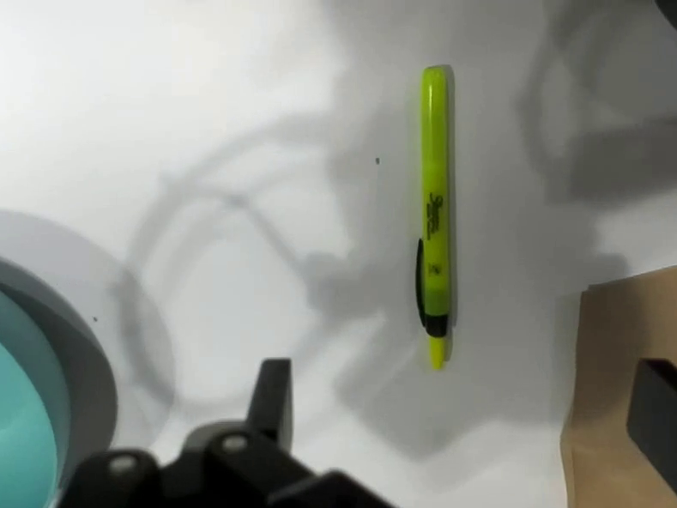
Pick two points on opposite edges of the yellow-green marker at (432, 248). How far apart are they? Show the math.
Actual size ≈ 15.7 cm
Edge pixels: (430, 67), (434, 368)
Size in the image = √((434 − 430)² + (368 − 67)²) = 301 px
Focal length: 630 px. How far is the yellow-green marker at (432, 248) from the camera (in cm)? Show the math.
Distance = focal length × actual size / size in the image = 630 × 15.7 / 301 = 32.9 cm
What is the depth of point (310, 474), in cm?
10.2
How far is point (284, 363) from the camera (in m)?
0.150
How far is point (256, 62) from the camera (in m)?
0.293
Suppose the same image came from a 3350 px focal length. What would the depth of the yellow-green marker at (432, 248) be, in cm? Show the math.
Distance = focal length × actual size / size in the image = 3350 × 15.7 / 301 = 174.7 cm
